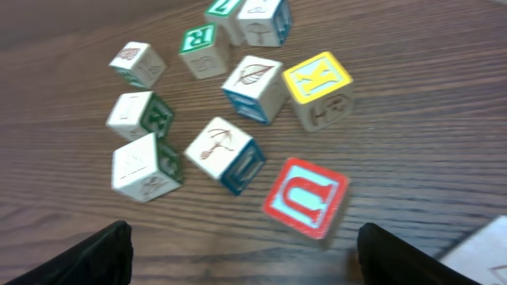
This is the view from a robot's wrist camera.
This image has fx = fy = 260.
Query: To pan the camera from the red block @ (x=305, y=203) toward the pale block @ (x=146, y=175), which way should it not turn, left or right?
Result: right
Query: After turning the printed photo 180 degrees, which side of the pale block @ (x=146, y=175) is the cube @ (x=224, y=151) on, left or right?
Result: left
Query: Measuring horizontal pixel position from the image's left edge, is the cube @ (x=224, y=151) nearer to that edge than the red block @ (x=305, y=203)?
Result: yes
